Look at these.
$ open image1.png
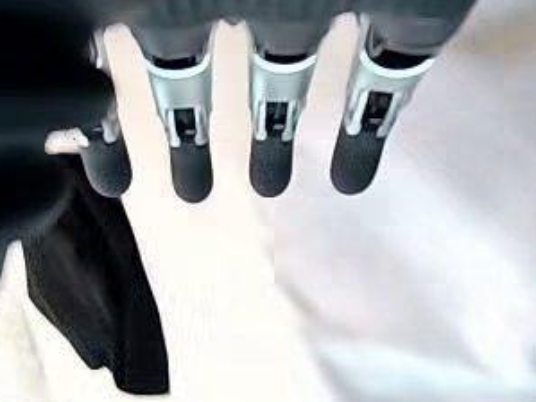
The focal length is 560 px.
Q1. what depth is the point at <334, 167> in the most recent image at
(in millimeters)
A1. ~169 mm

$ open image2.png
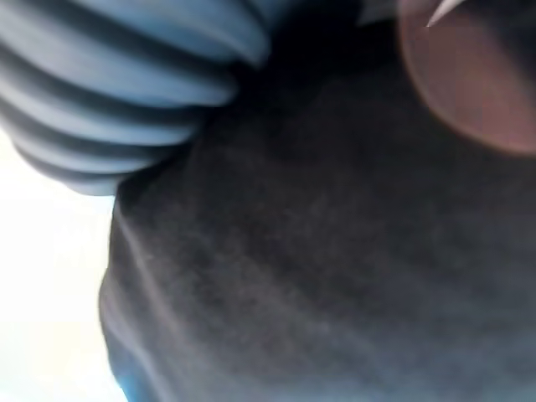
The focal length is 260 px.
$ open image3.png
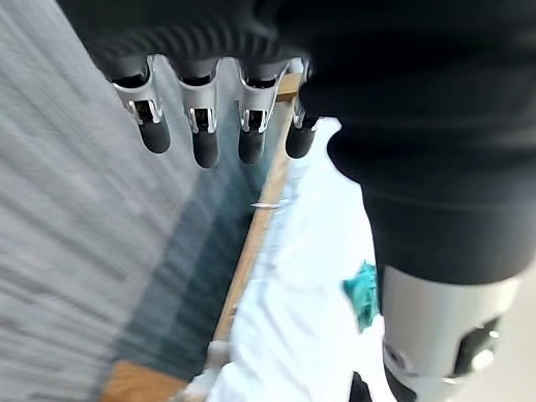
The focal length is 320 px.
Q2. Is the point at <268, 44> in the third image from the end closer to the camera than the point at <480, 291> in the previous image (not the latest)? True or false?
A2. False

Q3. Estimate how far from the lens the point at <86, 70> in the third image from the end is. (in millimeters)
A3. ~66 mm

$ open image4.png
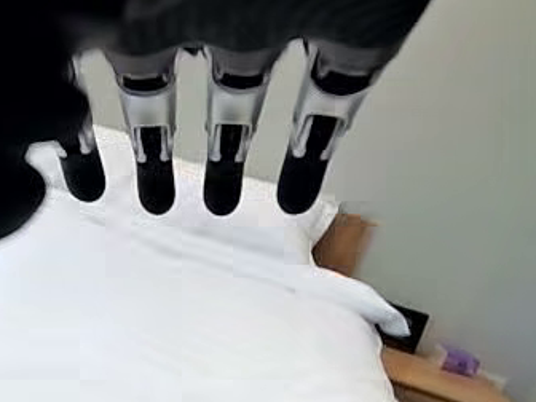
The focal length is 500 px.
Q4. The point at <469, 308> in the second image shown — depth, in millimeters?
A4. ~82 mm

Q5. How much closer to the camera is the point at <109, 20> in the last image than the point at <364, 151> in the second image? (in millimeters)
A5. 31 mm

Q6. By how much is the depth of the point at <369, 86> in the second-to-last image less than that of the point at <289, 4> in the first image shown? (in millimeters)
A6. 29 mm

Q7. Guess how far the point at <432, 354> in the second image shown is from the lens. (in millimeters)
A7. ~83 mm

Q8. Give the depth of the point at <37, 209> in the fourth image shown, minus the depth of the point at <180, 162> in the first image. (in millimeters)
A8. -111 mm

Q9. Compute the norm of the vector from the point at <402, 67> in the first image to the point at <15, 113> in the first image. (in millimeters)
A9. ~86 mm

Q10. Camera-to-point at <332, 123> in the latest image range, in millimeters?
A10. ~157 mm

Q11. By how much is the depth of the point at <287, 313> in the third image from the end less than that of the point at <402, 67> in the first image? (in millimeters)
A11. 25 mm

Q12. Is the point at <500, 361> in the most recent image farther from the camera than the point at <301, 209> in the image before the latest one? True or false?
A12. True

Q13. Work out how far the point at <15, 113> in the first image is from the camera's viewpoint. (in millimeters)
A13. ~57 mm

